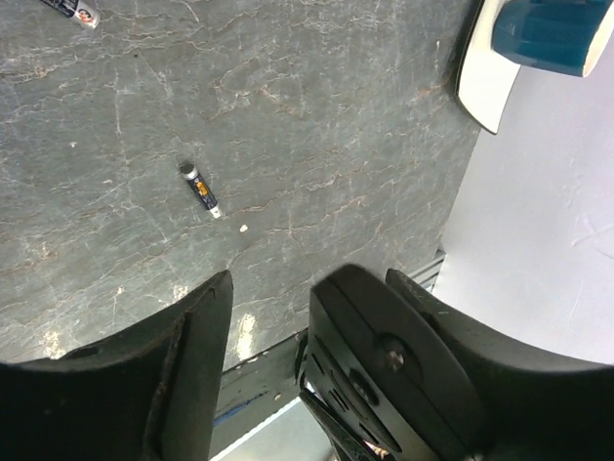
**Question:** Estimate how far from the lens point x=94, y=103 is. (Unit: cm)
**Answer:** The distance between the lens and point x=94, y=103 is 18.8cm.

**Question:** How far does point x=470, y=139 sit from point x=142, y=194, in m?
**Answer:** Point x=142, y=194 and point x=470, y=139 are 0.515m apart.

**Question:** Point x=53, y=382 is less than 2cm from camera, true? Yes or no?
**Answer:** no

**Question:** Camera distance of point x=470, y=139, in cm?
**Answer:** The depth of point x=470, y=139 is 58.5cm.

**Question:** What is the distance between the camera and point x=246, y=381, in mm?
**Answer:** From the lens, point x=246, y=381 is about 394mm away.

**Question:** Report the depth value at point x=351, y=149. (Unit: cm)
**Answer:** Relative to the camera, point x=351, y=149 sits at a depth of 36.5cm.

